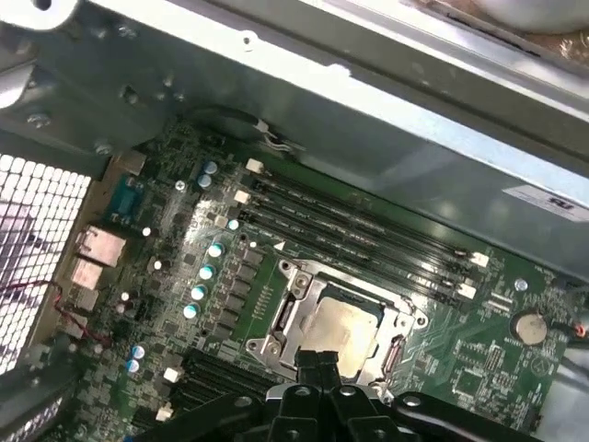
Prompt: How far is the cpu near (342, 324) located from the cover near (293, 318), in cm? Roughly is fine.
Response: 3 centimetres

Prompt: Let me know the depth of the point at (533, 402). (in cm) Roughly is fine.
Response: 24 centimetres

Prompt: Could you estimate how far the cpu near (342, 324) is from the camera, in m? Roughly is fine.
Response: 0.23 metres

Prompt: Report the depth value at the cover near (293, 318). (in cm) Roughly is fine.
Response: 23 centimetres

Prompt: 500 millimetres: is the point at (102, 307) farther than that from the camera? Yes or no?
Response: no

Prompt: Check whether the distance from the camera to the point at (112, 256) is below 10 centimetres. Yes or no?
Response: no

